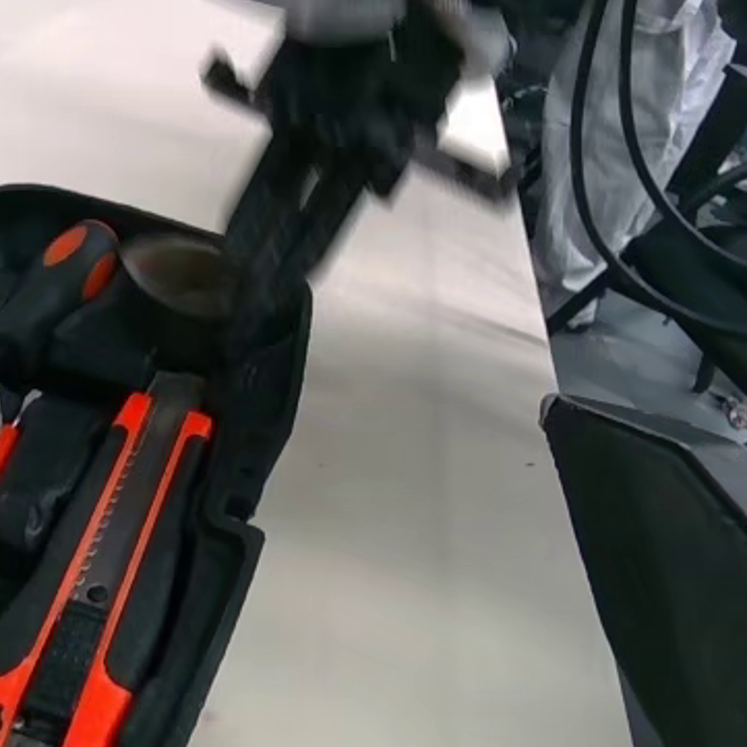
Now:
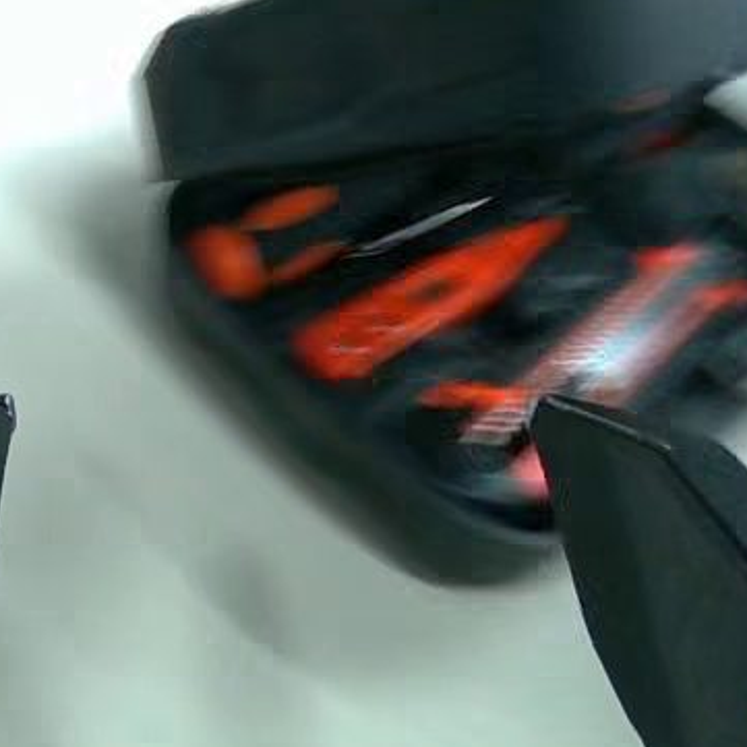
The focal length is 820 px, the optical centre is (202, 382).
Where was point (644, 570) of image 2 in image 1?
on the gripper
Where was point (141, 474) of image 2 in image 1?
out of view
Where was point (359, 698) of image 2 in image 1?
out of view
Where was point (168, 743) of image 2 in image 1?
out of view
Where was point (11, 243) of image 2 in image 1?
out of view
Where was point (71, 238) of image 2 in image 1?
out of view
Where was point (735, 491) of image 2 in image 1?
on the gripper
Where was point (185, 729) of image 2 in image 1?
out of view
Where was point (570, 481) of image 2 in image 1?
on the gripper
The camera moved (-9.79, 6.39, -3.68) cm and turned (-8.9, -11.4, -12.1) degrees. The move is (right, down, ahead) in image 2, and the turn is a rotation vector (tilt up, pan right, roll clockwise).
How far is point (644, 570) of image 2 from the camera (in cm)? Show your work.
Match in image 1: it moves with the camera, so can't triangulate
Estimated depth ≈ 7.9 cm
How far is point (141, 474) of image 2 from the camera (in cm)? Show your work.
Match in image 1: out of view, so can't triangulate
Estimated depth ≈ 17.6 cm
